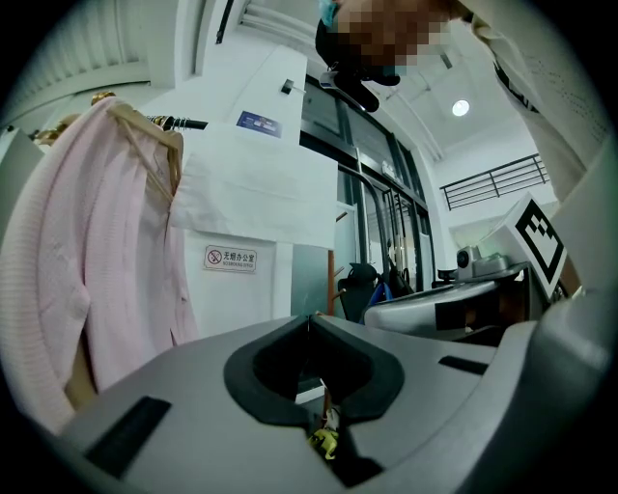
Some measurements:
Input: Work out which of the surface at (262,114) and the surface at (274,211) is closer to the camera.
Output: surface at (274,211)
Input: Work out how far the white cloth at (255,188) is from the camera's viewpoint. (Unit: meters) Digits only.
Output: 0.33
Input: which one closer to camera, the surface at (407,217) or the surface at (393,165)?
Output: surface at (407,217)
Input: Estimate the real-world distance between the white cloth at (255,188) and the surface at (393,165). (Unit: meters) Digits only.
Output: 3.34
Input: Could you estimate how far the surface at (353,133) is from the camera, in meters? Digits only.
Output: 2.04
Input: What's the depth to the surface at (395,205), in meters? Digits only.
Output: 2.01
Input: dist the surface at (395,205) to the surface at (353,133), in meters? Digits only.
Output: 1.38
